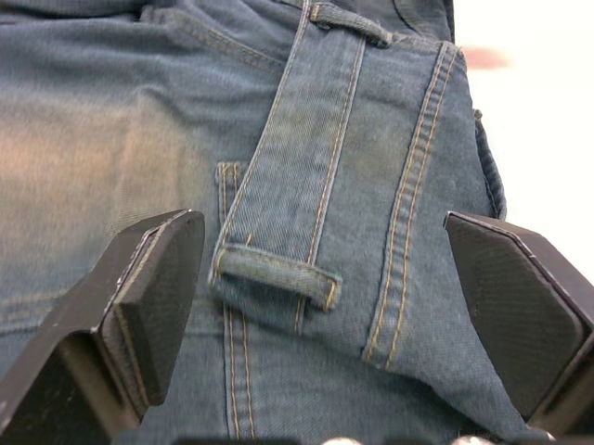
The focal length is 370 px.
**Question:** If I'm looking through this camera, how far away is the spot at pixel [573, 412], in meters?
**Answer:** 0.062 meters

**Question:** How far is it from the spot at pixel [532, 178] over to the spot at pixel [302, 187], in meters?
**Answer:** 0.147 meters

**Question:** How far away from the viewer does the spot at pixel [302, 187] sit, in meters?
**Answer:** 0.187 meters

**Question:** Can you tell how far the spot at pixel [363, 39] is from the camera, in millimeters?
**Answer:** 244 millimeters

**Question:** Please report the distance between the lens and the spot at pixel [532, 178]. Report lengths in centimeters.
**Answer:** 22.3 centimeters

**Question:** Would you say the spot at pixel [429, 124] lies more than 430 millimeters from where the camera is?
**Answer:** no

